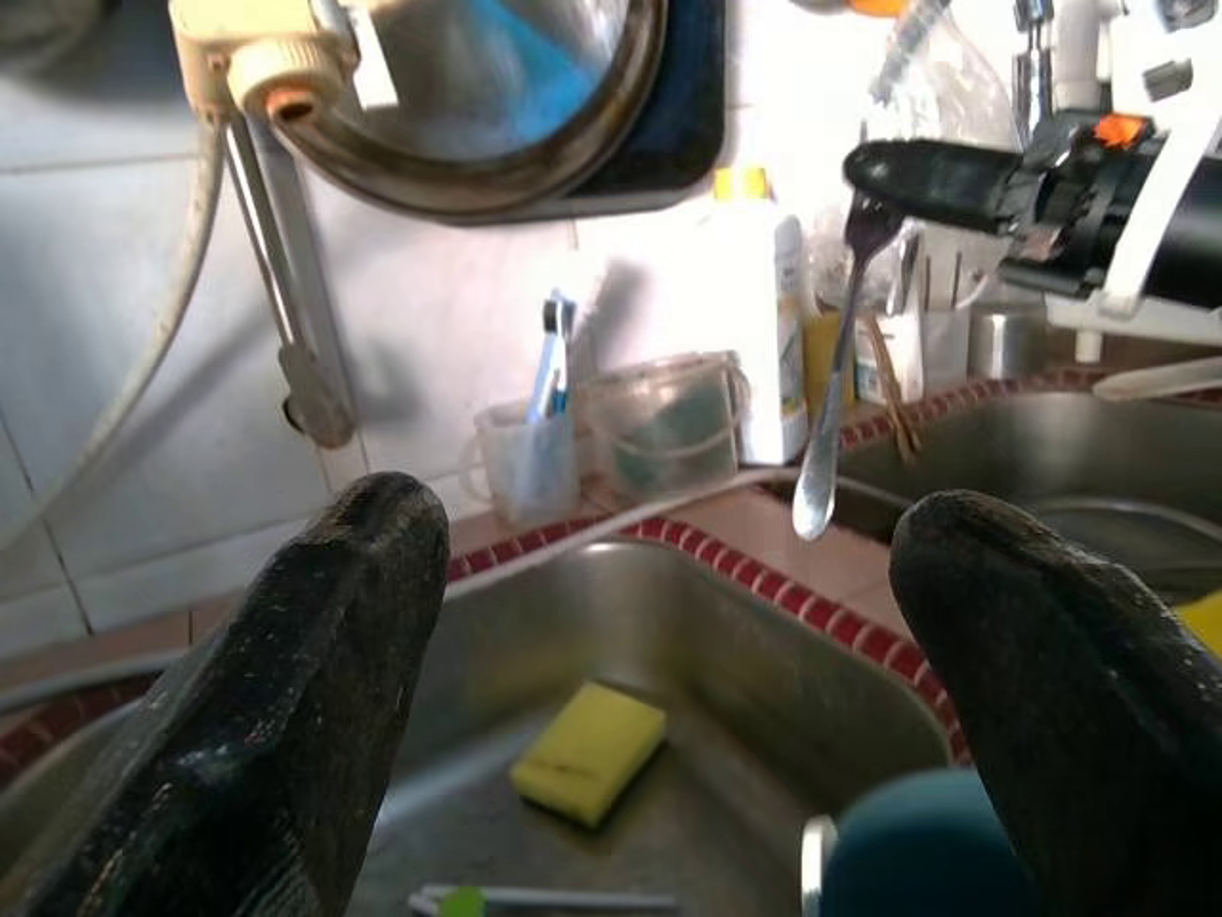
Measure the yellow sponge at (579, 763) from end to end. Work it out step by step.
True size ~ 9.3 cm
Endpoints: (546, 807), (630, 698)
Size in pixels = sqrt((630 - 546)**2 + (807 - 698)**2) = 138 px
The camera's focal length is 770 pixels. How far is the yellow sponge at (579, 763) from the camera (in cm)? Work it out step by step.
Distance from the camera = focal length * true size / size in pixels = 770 * 9.3 / 138 = 51.9 cm
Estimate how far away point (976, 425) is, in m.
0.745
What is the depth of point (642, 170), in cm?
56.0
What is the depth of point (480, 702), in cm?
53.1
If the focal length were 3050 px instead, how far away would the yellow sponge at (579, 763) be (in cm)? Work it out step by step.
Distance from the camera = focal length * true size / size in pixels = 3050 * 9.3 / 138 = 205.5 cm
